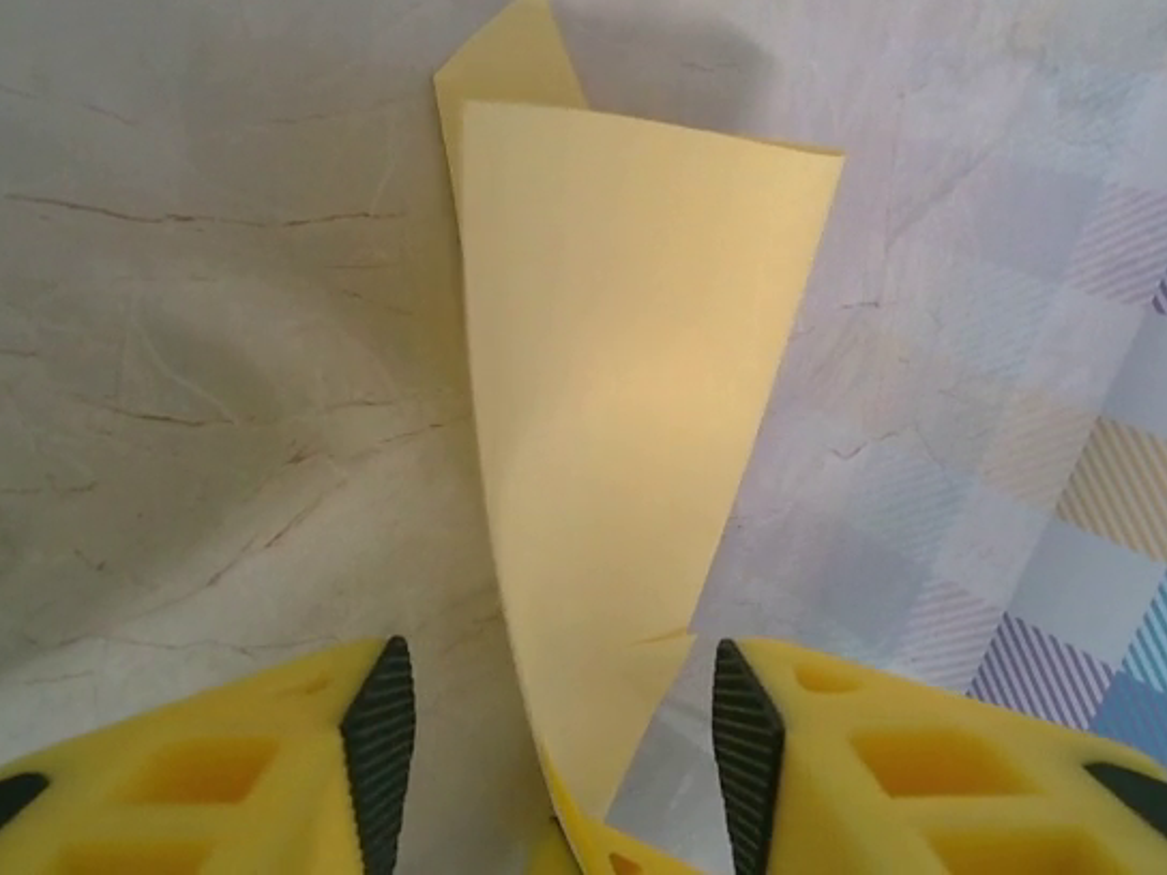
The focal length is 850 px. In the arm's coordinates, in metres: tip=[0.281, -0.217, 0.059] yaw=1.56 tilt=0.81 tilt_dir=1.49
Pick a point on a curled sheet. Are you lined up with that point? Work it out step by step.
Curled sheet: at (640, 251)
Spot straight below the gripper: (339, 514)
Gap right in the picture ~ 0.055 m
Gap up in the picture ~ 0.026 m
Picture right, in the arm's axes = (cos(yaw), sin(yaw)) = (cos(1.56), sin(1.56)) = (0.011, 1.000)
Picture up, in the arm's axes = (-sin(yaw), cos(yaw)) = (-1.000, 0.011)
Move = gap right * picture right + gap up * picture up = 0.055 * (0.011, 1.000) + 0.026 * (-1.000, 0.011) = (-0.025, 0.055) m
Target = tip + move = (0.281, -0.217) + (-0.025, 0.055) = (0.256, -0.162) m
Distance to move = sqrt((-0.025)**2 + 0.055**2) = 0.060 m
Lined up (within 0.02 m)? 0.060 >= 0.02, so no
